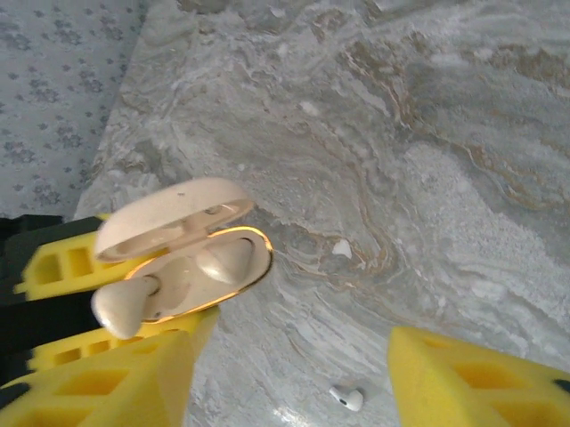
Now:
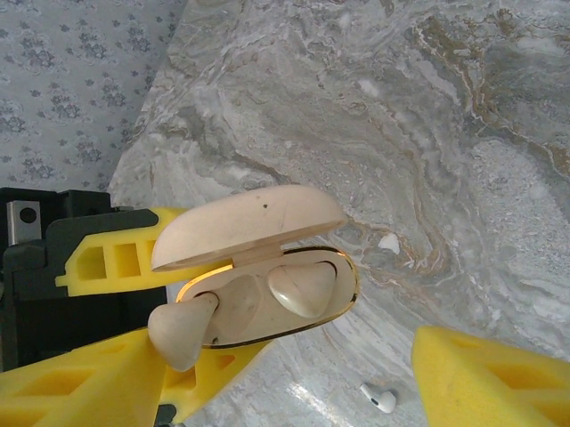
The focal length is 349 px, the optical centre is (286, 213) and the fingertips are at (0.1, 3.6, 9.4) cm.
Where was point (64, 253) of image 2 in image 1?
[21, 264]
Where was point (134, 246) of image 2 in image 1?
[85, 250]
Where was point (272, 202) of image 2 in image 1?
[185, 191]
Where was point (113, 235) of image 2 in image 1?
[65, 242]
